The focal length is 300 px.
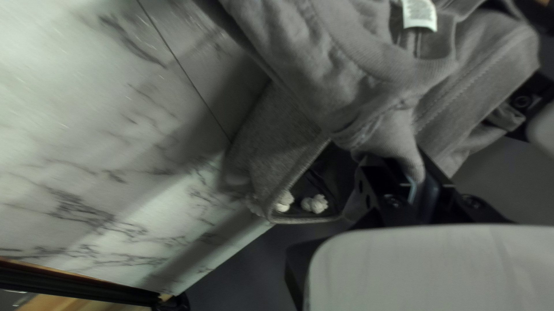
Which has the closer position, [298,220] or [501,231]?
[501,231]

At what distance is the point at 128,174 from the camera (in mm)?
350

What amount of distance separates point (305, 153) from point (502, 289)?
0.263 meters

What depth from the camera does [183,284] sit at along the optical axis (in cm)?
62.2

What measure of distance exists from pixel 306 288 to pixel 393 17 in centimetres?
12.0

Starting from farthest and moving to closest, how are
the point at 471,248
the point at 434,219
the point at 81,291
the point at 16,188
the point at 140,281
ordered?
the point at 140,281
the point at 81,291
the point at 16,188
the point at 434,219
the point at 471,248

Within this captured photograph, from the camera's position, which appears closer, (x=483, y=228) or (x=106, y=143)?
(x=483, y=228)

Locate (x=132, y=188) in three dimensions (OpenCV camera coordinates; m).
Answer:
(-0.165, 0.038, 0.368)

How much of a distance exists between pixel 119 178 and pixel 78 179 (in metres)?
0.041

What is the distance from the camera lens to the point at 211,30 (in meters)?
0.288

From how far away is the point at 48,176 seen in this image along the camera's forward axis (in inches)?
11.67

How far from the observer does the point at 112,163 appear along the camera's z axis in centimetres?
32.9

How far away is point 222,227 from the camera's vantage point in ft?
1.816

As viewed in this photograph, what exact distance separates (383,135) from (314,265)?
0.251ft

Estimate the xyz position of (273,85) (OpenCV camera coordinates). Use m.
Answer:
(0.006, -0.083, 0.351)

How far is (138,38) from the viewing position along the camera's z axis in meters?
0.257

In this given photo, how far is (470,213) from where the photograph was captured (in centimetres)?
10.7

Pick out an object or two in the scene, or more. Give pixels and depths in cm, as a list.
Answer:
- dark-grey fabric basket [277,132]: 34.2 cm
